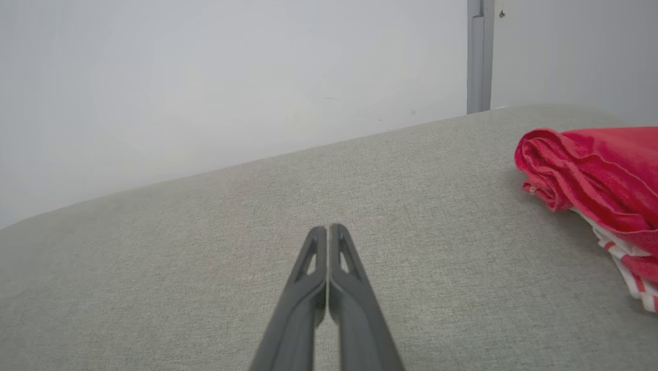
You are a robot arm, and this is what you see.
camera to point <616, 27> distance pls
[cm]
I'd say 56.2 centimetres.

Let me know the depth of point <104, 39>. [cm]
About 51.7 centimetres from the camera.

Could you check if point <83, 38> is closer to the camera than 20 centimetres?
No

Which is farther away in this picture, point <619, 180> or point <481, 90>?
Point <481, 90>, it's more distant.

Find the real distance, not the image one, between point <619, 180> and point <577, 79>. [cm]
roughly 57.3 centimetres

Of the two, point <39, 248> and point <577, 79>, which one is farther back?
Point <577, 79>.

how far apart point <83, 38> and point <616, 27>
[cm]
The distance is about 99.6 centimetres.

